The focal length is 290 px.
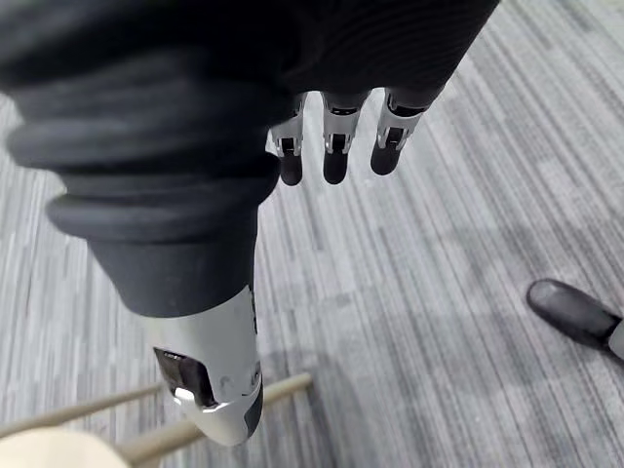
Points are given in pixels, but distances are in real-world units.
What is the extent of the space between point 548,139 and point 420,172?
0.742 ft

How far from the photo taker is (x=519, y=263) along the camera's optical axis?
0.512 m

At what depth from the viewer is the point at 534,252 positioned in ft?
1.667

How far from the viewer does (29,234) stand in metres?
1.273

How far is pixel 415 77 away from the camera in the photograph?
0.239 feet

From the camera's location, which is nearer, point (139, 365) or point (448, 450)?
point (448, 450)

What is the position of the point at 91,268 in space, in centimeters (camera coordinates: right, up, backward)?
(-73.2, -8.2, -101.2)

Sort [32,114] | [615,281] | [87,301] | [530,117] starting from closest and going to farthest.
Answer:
[32,114] < [615,281] < [530,117] < [87,301]

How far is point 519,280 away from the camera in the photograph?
0.506 metres

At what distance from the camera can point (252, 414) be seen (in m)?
0.105

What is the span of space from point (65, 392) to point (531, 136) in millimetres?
1376

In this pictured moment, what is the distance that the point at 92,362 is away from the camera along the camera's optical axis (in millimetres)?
879

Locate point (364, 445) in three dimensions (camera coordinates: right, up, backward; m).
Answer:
(0.108, -0.358, -0.524)

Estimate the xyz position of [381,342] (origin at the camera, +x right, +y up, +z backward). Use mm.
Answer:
(149, -187, -562)

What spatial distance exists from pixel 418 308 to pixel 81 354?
998mm

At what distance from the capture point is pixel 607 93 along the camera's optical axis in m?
0.523

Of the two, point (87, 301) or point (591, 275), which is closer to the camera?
point (591, 275)

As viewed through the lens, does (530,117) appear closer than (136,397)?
Yes

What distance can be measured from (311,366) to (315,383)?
33 mm

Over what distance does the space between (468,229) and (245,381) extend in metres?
0.580

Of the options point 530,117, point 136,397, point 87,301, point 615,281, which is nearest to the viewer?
point 615,281

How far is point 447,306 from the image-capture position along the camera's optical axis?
53.8 cm

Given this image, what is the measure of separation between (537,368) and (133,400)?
876 mm
